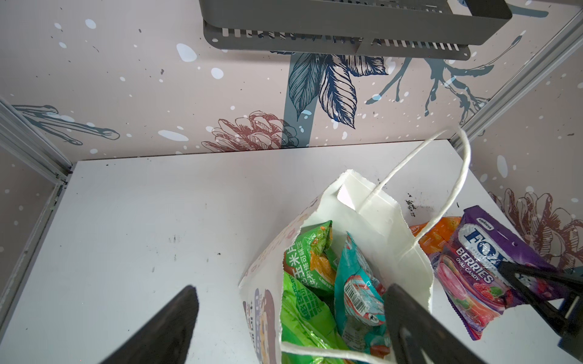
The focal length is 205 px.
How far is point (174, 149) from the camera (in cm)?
54.9
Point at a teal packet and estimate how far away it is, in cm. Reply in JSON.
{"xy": [356, 295], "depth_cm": 25.2}
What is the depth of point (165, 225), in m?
0.444
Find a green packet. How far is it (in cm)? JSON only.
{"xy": [310, 252], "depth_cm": 33.1}
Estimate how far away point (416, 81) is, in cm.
54.0
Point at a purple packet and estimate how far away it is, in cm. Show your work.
Pixel: (482, 259)
Endpoints: (448, 299), (515, 235)
Span in the image = √((515 − 448)² + (299 − 235)²) = 93 px
Real span ≈ 13.7 cm
Depth = focal length × real span / span in the image = 205 × 13.7 / 93 = 30.2 cm
